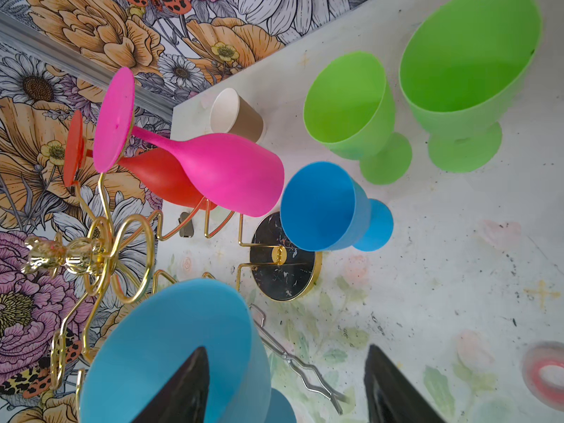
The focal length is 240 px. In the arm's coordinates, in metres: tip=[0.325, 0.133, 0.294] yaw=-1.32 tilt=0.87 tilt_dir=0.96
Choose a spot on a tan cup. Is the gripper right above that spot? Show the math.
Tan cup: pixel (239, 115)
Where the gripper would land: (412, 290)
Gap right in the picture ≈ -0.252 m
Gap up in the picture ≈ 0.289 m
Picture right, in the arm's axes = (cos(yaw), sin(yaw)) = (cos(-1.32), sin(-1.32)) = (0.248, -0.969)
Picture up, in the arm's axes = (-sin(yaw), cos(yaw)) = (0.969, 0.248)
Move = gap right · picture right + gap up · picture up = -0.252 · (0.248, -0.969) + 0.289 · (0.969, 0.248) = (0.218, 0.316) m
Goal = tip + move = (0.325, 0.133) + (0.218, 0.316) = (0.543, 0.449) m
Length of the move = √(0.218² + 0.316²) = 0.384 m
Lined up (within 0.02 m)? 0.384 ≥ 0.02, so no
